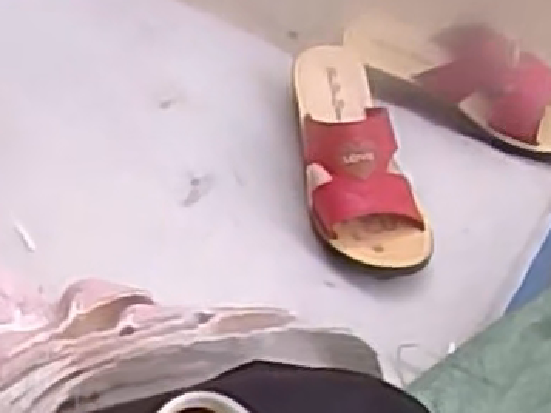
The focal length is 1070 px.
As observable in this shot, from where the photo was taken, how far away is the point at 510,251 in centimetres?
86.7

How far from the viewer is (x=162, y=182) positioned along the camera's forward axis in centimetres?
90.3

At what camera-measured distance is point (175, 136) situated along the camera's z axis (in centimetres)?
93.3

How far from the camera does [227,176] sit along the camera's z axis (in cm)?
90.1

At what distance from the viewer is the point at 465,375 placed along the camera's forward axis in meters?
0.77

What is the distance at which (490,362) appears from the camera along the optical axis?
0.78 meters

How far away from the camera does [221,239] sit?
87.9 centimetres

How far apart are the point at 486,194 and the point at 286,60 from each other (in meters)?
0.22

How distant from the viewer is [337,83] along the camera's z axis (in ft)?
3.04

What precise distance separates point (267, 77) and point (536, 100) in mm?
235

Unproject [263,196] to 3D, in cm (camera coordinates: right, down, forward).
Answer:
(-1.0, -0.8, 88.8)

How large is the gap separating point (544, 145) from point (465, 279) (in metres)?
0.15

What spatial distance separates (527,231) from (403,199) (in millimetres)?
114

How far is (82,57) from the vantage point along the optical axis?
97.2 cm

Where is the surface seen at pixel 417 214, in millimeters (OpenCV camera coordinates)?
(113, 7, 849)

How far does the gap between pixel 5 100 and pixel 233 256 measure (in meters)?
0.25

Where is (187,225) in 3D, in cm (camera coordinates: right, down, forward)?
(-7.2, 1.6, 88.4)
